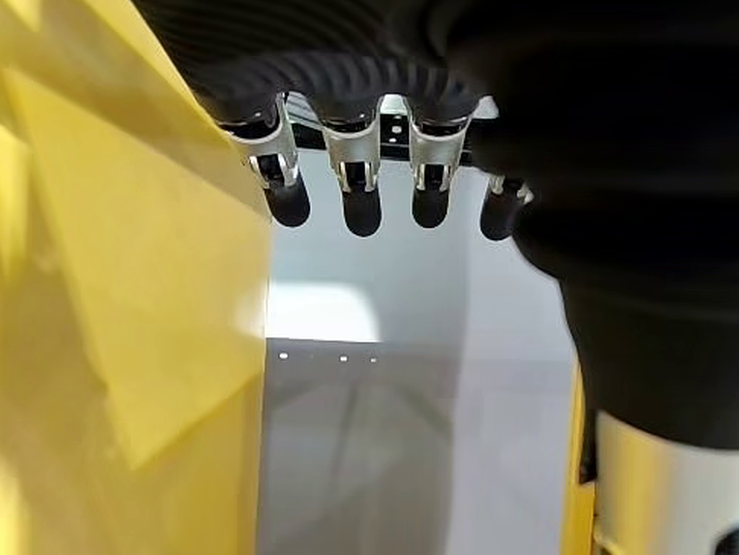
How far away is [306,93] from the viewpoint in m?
0.103

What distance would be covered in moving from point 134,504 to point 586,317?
0.261 metres

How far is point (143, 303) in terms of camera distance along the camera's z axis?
0.244m

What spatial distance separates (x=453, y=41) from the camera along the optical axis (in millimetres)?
60

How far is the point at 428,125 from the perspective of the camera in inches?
5.61

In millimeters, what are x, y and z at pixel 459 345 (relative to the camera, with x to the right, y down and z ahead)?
(142, 108, 735)

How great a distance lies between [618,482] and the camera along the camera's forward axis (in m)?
0.060

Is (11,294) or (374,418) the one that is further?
(374,418)

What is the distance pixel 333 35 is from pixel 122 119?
0.575 feet

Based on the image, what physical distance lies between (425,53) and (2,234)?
0.148m

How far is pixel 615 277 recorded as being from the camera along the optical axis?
0.052m

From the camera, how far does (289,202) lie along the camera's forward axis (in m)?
0.178

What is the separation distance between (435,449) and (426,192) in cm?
63.1

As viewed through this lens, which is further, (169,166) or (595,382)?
(169,166)

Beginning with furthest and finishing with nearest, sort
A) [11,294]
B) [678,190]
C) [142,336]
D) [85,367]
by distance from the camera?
[142,336], [85,367], [11,294], [678,190]

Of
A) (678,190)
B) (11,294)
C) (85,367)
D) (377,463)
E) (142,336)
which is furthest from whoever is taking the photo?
(377,463)

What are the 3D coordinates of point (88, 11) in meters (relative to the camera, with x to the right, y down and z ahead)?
(-0.105, -0.099, 0.193)

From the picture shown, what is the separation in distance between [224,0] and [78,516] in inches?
8.22

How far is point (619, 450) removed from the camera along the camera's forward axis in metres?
0.059

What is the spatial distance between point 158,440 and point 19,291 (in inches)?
5.45

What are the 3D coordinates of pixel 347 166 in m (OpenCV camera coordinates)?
(-0.008, -0.038, 0.172)

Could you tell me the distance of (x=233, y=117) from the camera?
0.120m

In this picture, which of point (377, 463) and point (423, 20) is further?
point (377, 463)
